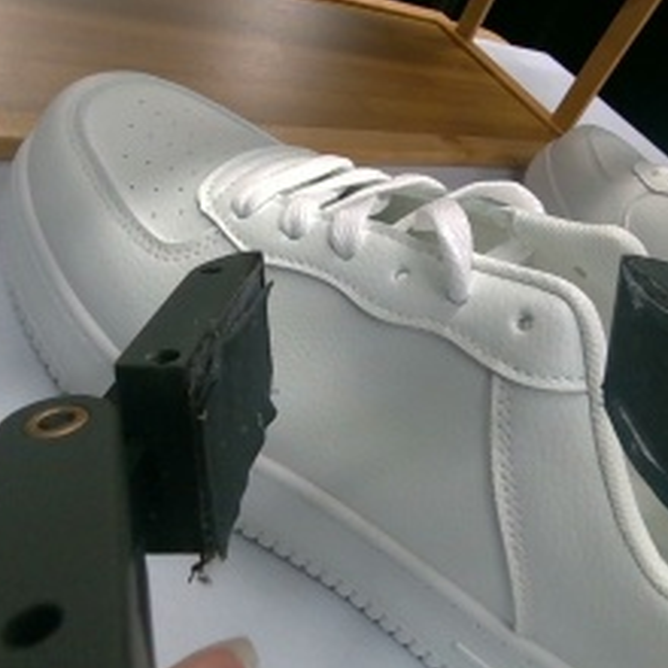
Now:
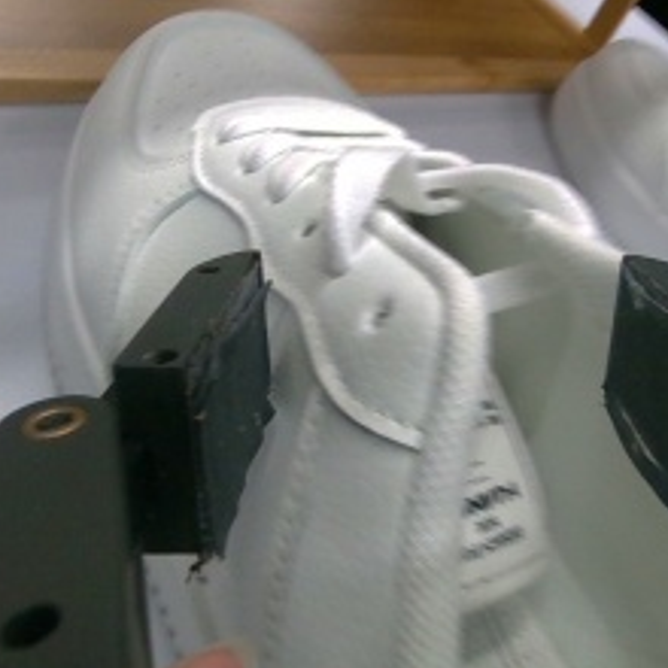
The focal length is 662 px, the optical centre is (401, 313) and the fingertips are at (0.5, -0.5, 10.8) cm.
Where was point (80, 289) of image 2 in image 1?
[97, 317]
